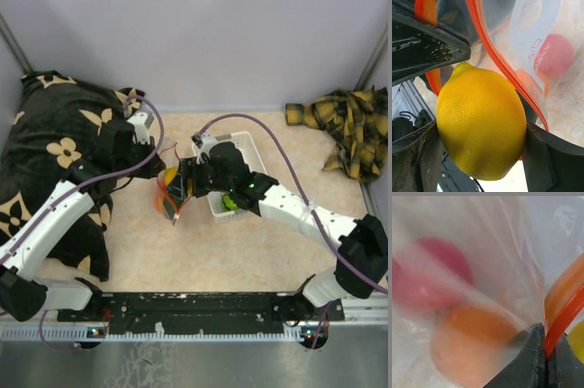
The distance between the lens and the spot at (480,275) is 39.4 cm.
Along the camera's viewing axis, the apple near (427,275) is 37.7 cm out.
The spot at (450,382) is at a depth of 38.3 cm.
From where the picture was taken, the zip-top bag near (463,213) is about 39.7 cm away.
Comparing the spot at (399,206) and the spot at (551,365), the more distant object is the spot at (399,206).
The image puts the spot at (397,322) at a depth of 38.1 cm.
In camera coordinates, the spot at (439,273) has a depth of 38.0 cm.
